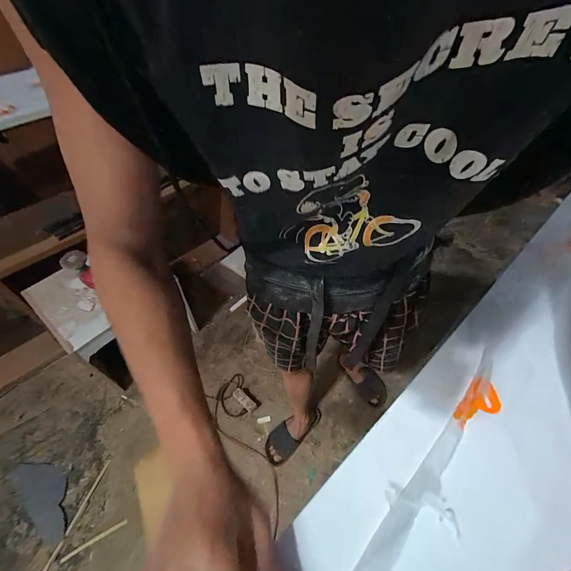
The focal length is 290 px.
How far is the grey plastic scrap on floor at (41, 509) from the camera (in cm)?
107.1
